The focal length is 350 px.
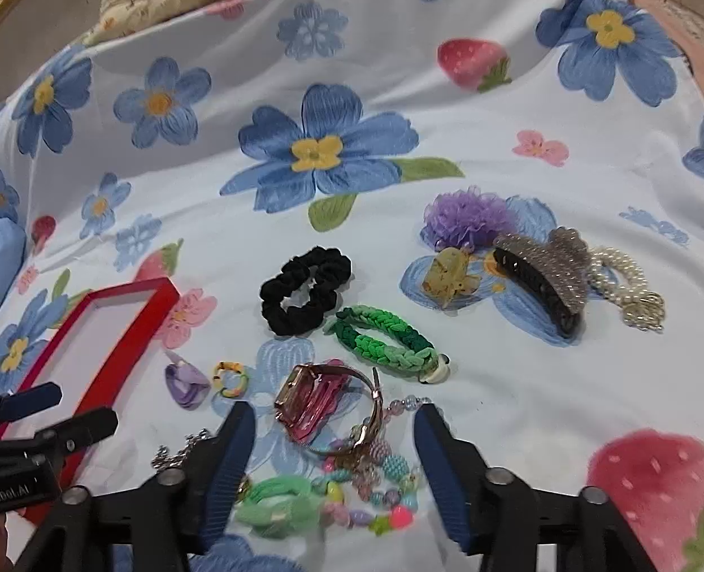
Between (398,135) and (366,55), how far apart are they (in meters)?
0.151

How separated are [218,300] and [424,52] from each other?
1.543ft

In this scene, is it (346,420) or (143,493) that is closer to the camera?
(143,493)

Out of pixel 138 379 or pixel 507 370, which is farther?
pixel 138 379

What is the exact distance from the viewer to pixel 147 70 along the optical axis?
430mm

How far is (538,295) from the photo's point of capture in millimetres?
233

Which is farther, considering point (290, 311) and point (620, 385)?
point (290, 311)

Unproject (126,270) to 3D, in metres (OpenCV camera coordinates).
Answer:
(-0.321, -0.029, 0.424)

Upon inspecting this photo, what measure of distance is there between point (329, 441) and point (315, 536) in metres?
0.061

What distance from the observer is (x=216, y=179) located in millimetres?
491

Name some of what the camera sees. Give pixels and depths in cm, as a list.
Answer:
- watch (294, 391): 20.8 cm

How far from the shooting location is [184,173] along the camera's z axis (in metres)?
0.512

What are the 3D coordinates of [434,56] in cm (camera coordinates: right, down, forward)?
(13.3, -36.2, 44.9)

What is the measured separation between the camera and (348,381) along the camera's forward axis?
22.5cm

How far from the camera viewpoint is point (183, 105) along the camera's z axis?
1.555ft

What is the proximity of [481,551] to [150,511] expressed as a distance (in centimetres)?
7.6

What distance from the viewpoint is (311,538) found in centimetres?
14.5

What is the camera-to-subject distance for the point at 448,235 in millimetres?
294
